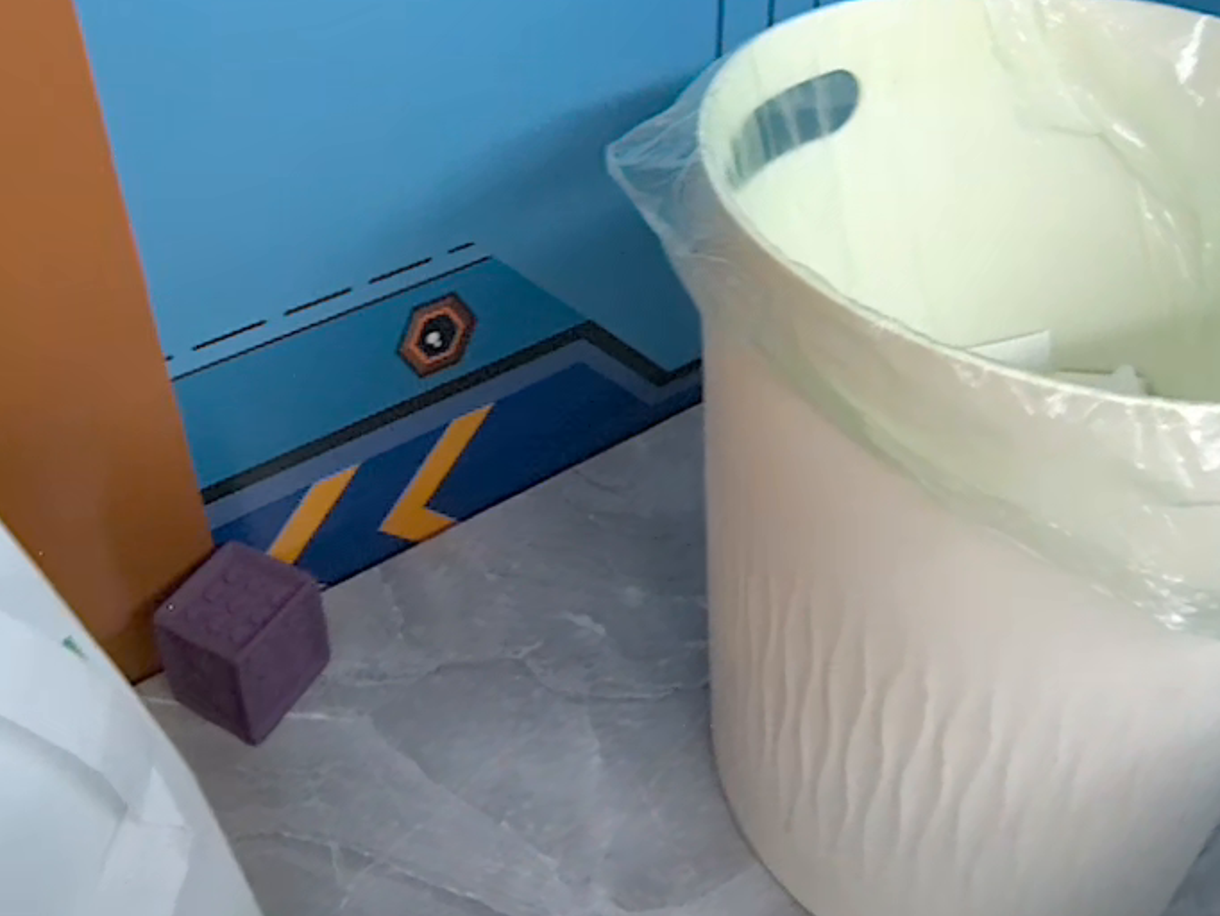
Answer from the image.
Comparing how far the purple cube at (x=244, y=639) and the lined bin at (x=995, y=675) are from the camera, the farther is the purple cube.
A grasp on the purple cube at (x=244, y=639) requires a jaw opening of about 7cm.
